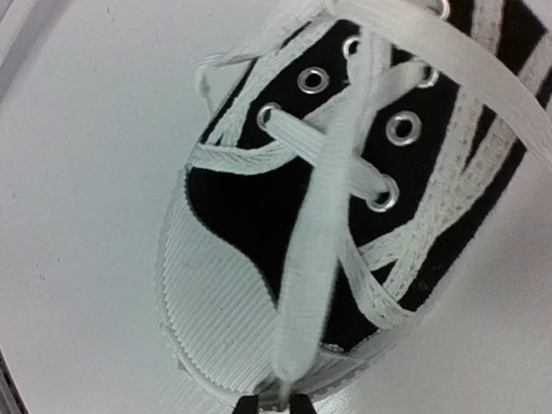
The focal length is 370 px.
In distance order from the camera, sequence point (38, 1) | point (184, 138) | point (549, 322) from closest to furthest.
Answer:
1. point (549, 322)
2. point (184, 138)
3. point (38, 1)

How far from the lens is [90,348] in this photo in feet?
0.594

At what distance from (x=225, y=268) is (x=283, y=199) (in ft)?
0.085

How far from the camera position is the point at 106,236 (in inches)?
7.31

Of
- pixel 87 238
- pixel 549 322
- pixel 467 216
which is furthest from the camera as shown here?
pixel 87 238

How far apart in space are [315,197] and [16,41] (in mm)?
425

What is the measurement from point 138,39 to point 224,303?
0.182 metres

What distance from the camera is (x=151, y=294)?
16.5 centimetres

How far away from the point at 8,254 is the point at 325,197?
277mm

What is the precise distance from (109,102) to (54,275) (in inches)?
4.48

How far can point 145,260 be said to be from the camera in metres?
0.170

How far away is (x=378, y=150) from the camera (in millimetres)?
80

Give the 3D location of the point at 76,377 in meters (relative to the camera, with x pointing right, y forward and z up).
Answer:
(-0.121, 0.184, -0.102)

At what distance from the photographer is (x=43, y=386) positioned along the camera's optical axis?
20.0cm

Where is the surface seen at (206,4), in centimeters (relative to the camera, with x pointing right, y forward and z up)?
(-3.8, 18.3, 11.3)

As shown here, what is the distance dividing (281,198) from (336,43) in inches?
1.79

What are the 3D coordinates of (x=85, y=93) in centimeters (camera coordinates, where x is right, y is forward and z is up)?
(-12.8, 22.0, 7.8)

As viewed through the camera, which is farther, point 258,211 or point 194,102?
point 194,102

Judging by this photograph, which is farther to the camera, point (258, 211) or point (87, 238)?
point (87, 238)

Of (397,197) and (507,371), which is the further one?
(507,371)

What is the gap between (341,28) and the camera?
0.307ft

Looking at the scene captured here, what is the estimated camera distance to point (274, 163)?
0.323 feet

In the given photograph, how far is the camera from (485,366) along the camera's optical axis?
10.1 cm
